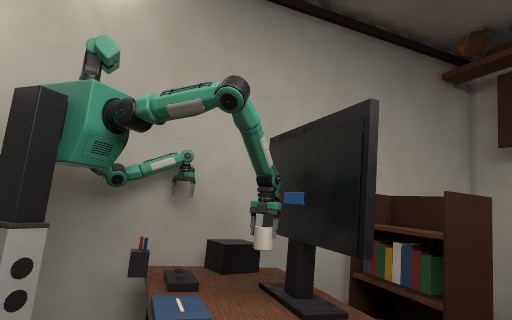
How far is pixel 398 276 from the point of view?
172.8cm

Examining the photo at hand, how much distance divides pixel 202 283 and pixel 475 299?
1281 millimetres

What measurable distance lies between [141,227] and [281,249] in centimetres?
86.3

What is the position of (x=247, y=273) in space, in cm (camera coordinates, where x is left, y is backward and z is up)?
(4.5, -164.4, -59.8)

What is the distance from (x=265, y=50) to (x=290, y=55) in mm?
188

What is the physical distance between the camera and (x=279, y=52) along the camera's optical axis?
2126mm

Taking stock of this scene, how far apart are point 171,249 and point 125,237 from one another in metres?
0.254

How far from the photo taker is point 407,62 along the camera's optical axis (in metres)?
2.554

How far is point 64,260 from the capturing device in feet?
5.122

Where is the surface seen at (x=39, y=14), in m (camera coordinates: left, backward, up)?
(1.129, -1.626, 0.758)

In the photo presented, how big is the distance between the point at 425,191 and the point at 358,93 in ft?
3.157

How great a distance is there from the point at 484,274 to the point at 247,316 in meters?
1.236

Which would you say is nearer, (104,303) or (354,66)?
(104,303)

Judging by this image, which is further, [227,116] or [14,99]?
[227,116]

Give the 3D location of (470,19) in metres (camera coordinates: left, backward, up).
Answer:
(-1.590, -2.311, 1.041)

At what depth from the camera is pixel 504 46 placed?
258.4 centimetres

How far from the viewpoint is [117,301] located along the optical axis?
162.9cm

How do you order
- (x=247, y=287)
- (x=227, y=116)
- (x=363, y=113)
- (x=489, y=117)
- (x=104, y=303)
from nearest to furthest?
(x=363, y=113) → (x=247, y=287) → (x=104, y=303) → (x=227, y=116) → (x=489, y=117)

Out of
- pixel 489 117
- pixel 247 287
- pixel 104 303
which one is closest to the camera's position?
pixel 247 287

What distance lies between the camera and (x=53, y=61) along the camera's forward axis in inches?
64.10

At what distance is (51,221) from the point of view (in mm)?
1557

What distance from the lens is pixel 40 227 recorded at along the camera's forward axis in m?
1.013

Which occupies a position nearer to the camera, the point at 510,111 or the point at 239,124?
the point at 239,124
